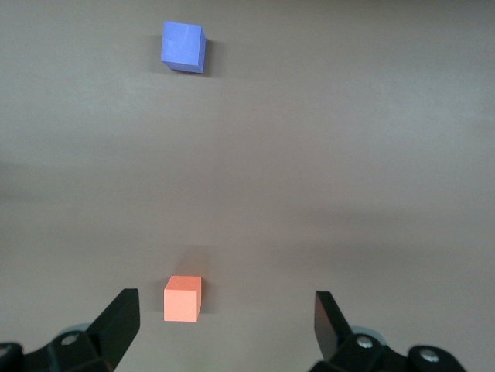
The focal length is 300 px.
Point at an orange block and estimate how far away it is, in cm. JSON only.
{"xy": [182, 290], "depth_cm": 55.1}
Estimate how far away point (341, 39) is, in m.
0.53
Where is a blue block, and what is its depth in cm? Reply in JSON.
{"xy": [182, 39], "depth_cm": 47.1}
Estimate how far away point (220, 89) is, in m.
0.54
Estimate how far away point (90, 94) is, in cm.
53.4
